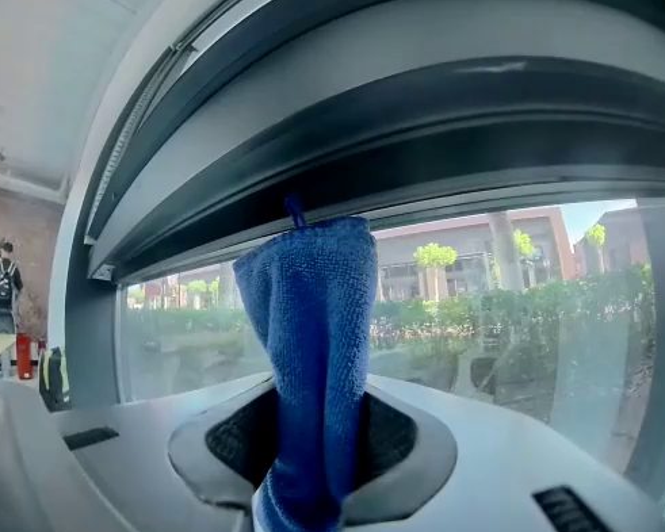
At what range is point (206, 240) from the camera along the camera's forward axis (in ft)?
0.463

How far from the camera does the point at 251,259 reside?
0.306 ft

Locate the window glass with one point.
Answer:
(519, 325)

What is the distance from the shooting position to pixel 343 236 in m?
0.078

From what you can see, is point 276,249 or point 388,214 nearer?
point 276,249

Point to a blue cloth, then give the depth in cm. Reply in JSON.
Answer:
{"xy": [313, 379], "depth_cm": 7.1}

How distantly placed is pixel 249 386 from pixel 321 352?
0.042m

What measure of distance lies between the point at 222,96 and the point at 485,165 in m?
0.132

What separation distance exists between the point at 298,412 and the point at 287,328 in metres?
0.035

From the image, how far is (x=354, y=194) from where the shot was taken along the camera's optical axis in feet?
0.318

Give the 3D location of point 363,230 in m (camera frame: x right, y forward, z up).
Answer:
(0.013, 0.081, 0.014)

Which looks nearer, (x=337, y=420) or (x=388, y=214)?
(x=337, y=420)

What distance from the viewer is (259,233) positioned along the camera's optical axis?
0.434ft

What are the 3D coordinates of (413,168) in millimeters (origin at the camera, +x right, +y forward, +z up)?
(35, 81, 42)

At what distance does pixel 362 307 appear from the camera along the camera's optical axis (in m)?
0.073

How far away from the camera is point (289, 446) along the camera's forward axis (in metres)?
0.069

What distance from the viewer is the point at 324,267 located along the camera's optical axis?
0.076m

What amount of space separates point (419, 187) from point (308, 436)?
0.393 feet

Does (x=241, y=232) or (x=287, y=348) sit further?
(x=241, y=232)
